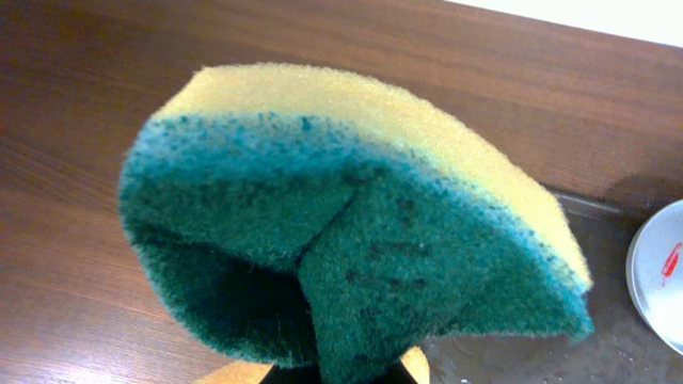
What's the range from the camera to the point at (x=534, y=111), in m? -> Approx. 0.475 metres.
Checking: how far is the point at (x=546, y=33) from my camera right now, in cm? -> Approx. 50.8 centimetres.
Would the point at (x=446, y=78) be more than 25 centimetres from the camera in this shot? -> Yes.
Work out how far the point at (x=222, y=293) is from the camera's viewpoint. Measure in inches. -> Approx. 2.9 inches.
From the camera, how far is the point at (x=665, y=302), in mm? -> Approx. 402 millimetres.
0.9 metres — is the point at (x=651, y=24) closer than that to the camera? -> Yes.
